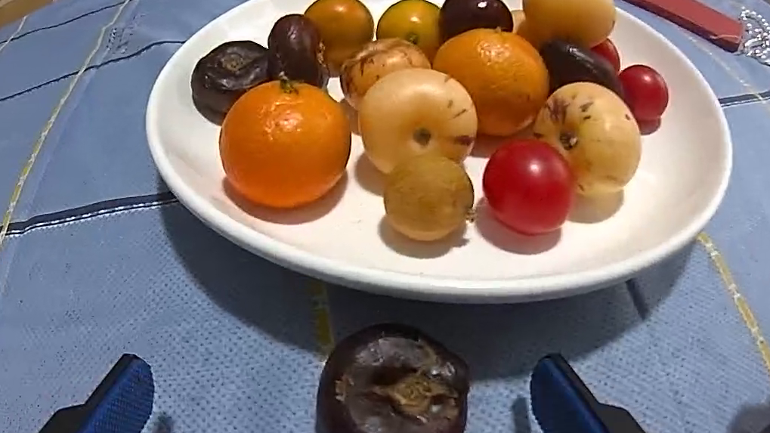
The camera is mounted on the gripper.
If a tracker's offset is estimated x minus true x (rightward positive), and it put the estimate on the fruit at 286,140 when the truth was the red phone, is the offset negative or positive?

negative

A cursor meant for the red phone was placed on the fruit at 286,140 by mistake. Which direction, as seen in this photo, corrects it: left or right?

right

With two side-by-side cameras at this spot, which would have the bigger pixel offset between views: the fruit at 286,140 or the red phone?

the fruit

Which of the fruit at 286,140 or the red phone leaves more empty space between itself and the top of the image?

the fruit

